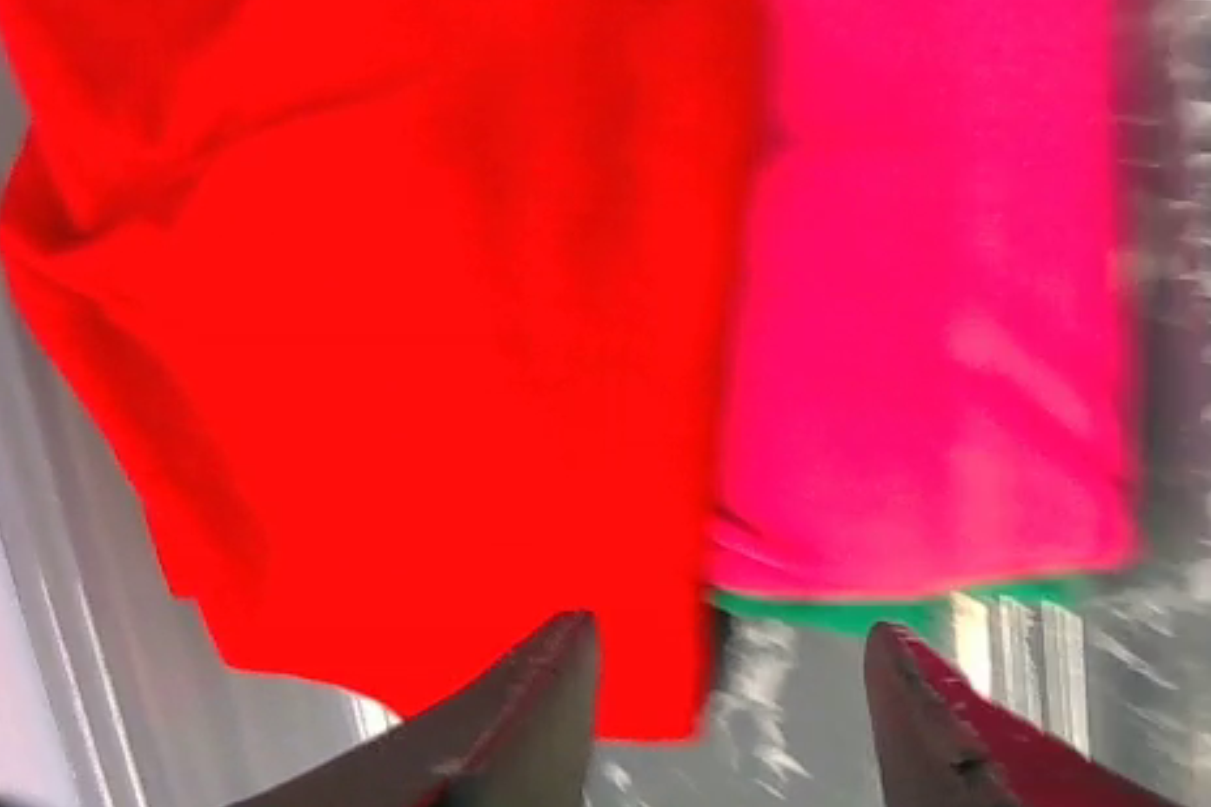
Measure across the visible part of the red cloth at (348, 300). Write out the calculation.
Actual span ~ 17.4 cm
Edge pixels: (5, 267), (720, 337)
Apparent span = sqrt((720 - 5)**2 + (337 - 267)**2) = 718 px
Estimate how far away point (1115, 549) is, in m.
0.23
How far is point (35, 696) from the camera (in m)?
0.27
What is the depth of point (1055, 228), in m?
0.20
